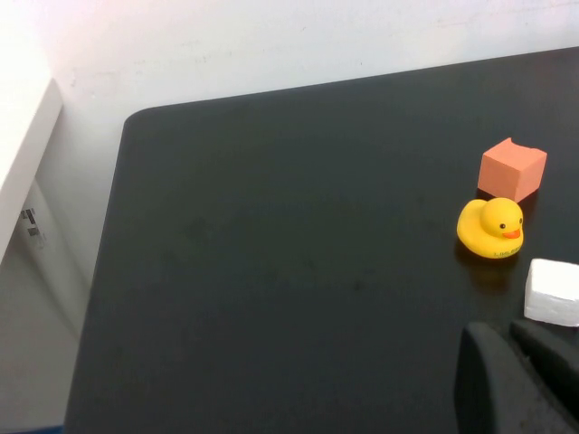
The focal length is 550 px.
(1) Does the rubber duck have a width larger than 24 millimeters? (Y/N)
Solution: Y
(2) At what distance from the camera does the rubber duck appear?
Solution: About 413 millimeters
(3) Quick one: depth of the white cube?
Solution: About 365 millimeters
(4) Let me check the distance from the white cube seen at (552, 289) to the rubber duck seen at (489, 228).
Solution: About 67 millimeters
